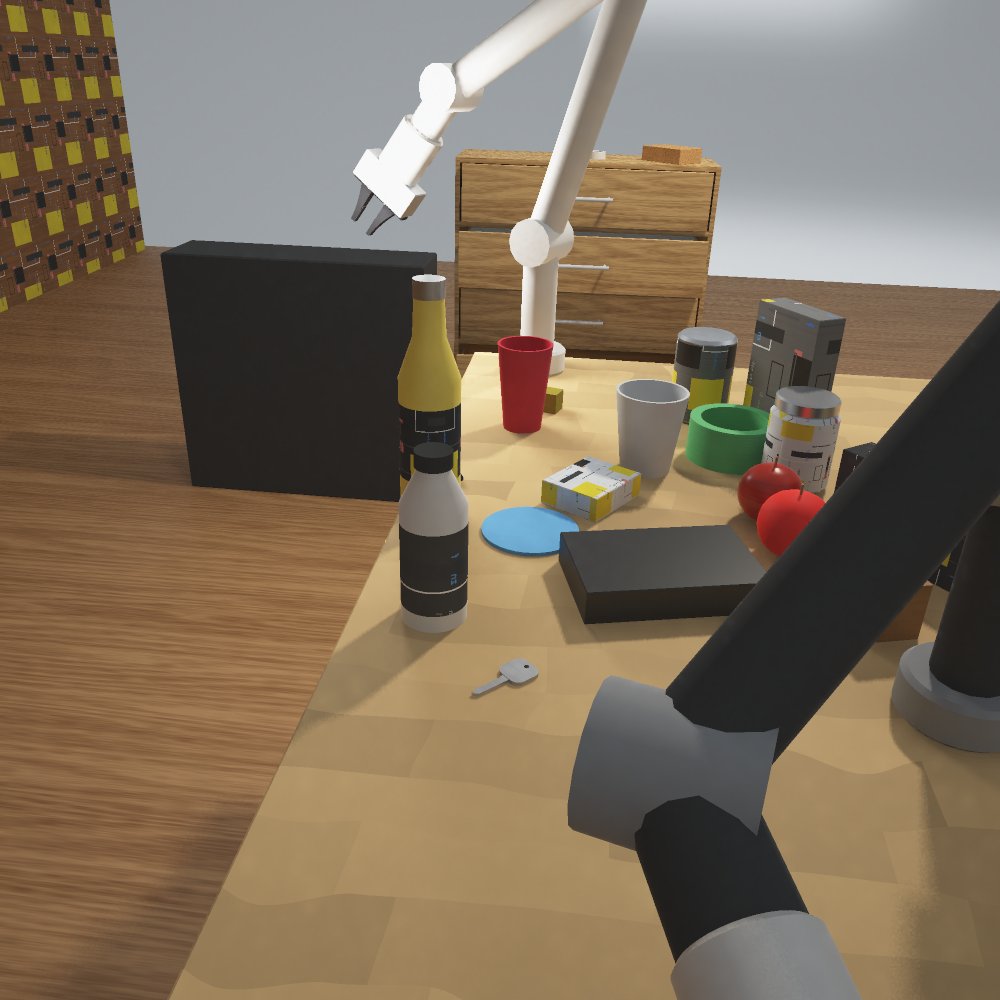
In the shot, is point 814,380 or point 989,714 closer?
point 989,714

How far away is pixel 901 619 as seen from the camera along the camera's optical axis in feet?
2.315

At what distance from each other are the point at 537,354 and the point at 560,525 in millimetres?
258

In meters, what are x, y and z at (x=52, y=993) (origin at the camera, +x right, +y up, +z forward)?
(-0.575, -0.634, 1.145)

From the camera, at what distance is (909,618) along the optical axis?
0.707 metres

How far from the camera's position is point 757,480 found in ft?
2.842

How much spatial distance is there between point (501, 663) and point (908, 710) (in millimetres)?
288

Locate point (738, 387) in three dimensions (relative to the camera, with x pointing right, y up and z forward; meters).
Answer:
(0.340, 0.160, 1.269)

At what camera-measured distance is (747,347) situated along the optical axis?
387.2cm

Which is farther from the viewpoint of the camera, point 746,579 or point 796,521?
point 796,521

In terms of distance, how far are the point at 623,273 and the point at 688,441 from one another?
59.77 inches

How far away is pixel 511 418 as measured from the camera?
1082 millimetres

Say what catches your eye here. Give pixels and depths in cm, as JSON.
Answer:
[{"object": "cup", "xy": [649, 424], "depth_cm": 94.4}]

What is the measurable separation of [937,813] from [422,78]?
111.5 cm

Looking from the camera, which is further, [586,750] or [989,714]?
[989,714]

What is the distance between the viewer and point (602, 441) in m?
1.073

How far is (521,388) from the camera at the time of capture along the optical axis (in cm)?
105.7

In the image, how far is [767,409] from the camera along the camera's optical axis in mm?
1054
